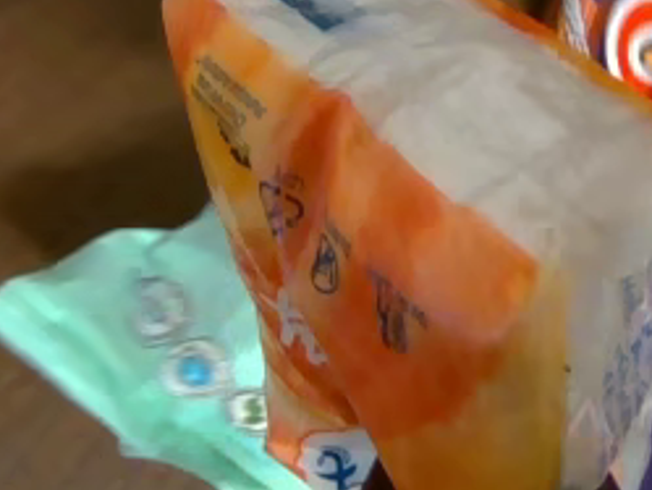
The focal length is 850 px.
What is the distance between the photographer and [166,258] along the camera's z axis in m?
0.179

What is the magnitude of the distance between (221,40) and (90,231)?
0.408 ft

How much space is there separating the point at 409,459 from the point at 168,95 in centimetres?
14.7

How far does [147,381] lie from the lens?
0.568ft

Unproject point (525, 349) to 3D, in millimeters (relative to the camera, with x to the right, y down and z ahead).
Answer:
(15, 8, 61)

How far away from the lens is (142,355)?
17.4 cm

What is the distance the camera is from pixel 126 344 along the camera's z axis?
0.574 feet

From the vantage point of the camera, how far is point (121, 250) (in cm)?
18.2

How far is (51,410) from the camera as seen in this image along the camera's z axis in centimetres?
20.1

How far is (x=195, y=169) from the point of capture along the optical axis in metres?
0.204

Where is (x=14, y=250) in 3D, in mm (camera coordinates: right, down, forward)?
(-66, 1, 198)

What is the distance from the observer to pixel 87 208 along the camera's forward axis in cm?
20.0

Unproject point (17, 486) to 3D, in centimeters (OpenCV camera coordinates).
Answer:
(-6.5, 5.2, 20.1)

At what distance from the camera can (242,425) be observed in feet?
0.573

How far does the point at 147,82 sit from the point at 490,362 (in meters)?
0.155

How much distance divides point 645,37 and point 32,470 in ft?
0.559
